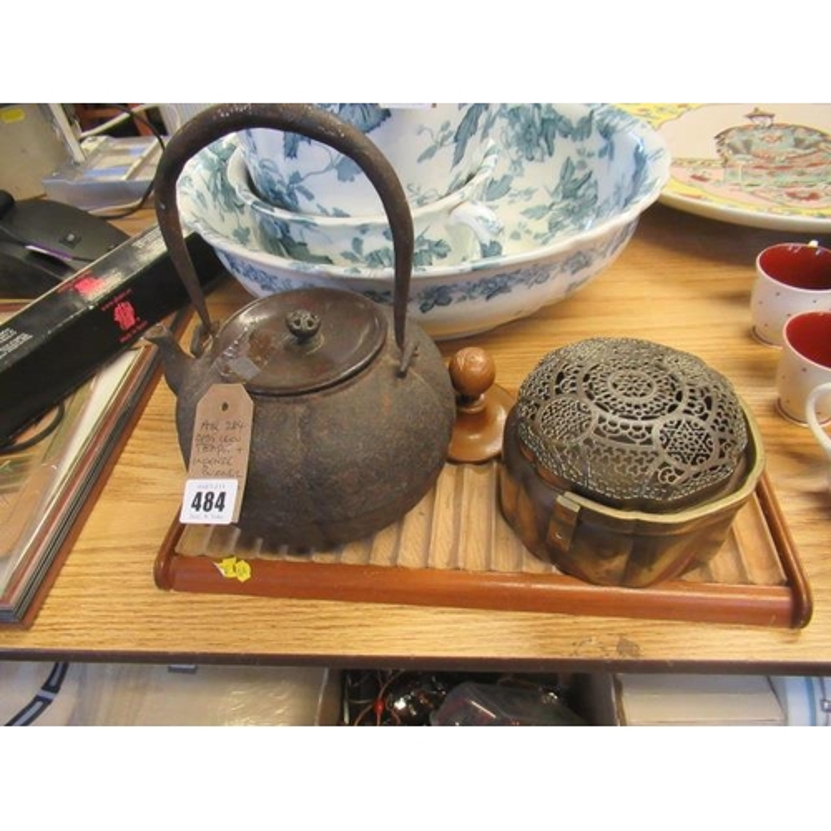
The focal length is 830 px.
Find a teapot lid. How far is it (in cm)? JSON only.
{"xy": [299, 341], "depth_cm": 46.9}
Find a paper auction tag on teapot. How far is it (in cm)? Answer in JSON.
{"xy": [218, 456], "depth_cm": 45.9}
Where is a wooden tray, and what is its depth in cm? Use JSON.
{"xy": [494, 567], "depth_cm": 51.0}
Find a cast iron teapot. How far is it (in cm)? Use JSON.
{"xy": [314, 366], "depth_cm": 46.3}
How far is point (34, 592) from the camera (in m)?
0.511
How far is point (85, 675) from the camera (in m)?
0.620
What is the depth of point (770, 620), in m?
0.490
